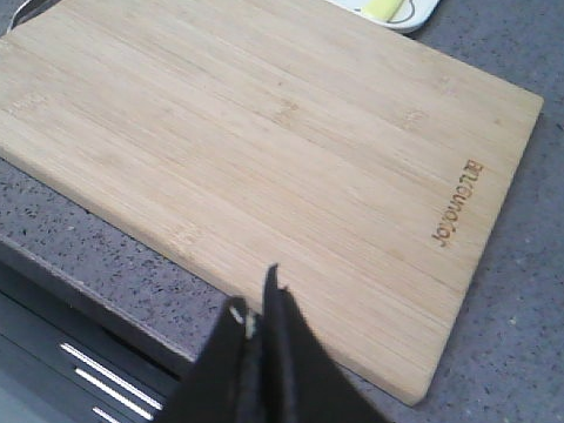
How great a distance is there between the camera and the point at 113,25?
0.389 metres

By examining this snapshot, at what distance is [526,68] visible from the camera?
1.484 ft

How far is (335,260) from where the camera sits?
0.320m

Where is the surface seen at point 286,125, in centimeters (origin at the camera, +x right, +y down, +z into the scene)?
(0.3, -5.5, 36.4)

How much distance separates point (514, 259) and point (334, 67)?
0.168 metres

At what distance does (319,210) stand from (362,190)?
1.23 inches

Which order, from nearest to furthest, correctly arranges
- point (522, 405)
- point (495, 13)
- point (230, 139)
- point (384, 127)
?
point (522, 405), point (230, 139), point (384, 127), point (495, 13)

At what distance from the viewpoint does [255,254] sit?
0.314 meters

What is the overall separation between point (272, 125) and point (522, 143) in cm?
16.3

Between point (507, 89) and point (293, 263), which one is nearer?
point (293, 263)

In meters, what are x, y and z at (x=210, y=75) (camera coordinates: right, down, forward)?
(-0.047, -0.090, 0.378)

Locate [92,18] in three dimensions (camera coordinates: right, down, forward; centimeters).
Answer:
(-13.1, -13.4, 39.0)

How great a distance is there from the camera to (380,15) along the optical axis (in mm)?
446

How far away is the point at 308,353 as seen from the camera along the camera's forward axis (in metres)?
0.090

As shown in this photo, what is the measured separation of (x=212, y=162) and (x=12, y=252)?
0.123m

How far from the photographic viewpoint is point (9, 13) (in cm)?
40.3

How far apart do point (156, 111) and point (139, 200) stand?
0.217ft

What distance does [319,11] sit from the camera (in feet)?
1.401

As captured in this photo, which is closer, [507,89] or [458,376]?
[458,376]

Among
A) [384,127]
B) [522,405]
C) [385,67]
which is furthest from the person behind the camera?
[385,67]

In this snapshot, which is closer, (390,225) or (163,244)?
(163,244)

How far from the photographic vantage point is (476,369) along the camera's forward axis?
317 mm

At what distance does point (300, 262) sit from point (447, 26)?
260mm
